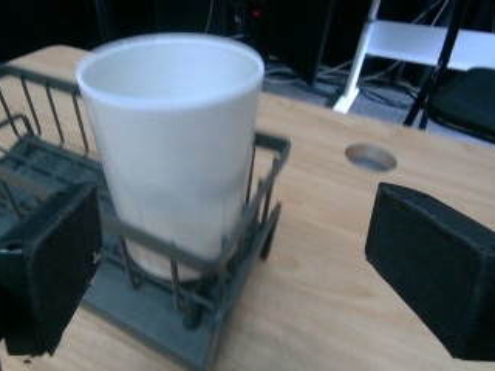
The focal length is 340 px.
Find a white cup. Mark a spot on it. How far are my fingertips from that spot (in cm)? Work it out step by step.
Where the fingertips would meet: pixel (227, 204), depth ≈ 11.2 cm
White cup: pixel (170, 84), depth ≈ 16.9 cm
Forward = object depth - fingertip depth = 16.9 - 11.2 = 5.7 cm
Right of the fingertips ≈ -2.4 cm
Down from the fingertips ≈ -5.7 cm
Total distance = sqrt(forward^2 + right^2 + down^2) = sqrt(5.7^2 + (-2.4)^2 + (-5.7)^2) = 8.4 cm
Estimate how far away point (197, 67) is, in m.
0.165
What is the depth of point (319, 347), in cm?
19.7
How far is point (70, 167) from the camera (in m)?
0.265
